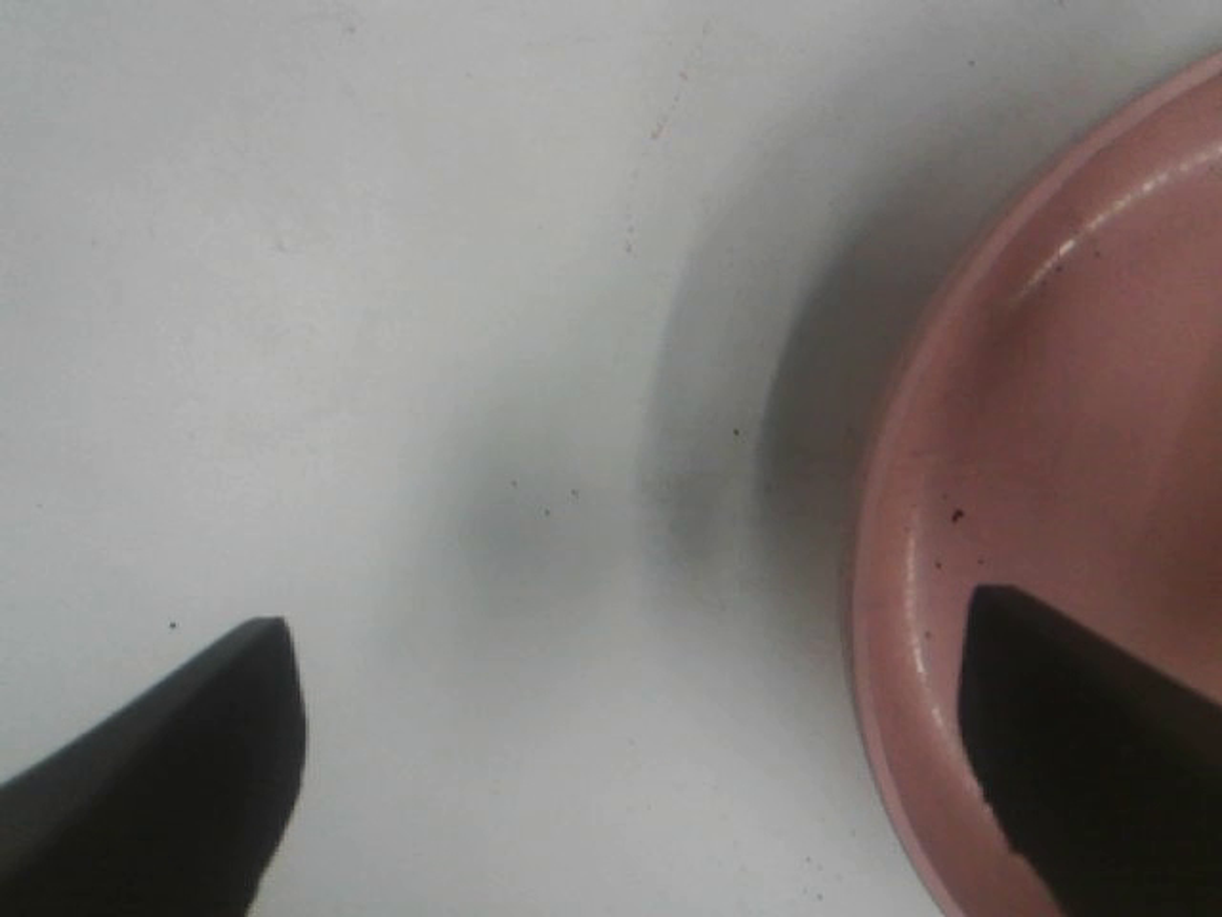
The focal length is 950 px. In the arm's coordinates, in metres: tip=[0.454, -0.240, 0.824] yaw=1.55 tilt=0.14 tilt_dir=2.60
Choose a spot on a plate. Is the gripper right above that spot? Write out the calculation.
Plate: at (1041, 480)
Where the gripper would land: (577, 481)
Gap right in the picture ≈ 0.094 m
Gap up in the picture ≈ 0.003 m
Picture right, in the arm's axes = (cos(yaw), sin(yaw)) = (cos(1.55), sin(1.55)) = (0.021, 1.000)
Picture up, in the arm's axes = (-sin(yaw), cos(yaw)) = (-1.000, 0.021)
Move = gap right × picture right + gap up × picture up = 0.094 × (0.021, 1.000) + 0.003 × (-1.000, 0.021) = (-0.001, 0.094) m
New position = tip + move = (0.454, -0.240) + (-0.001, 0.094) = (0.453, -0.146) m
Distance to move = √((-0.001)² + 0.094²) = 0.094 m
Lined up (within 0.02 m)? 0.094 ≥ 0.02, so no
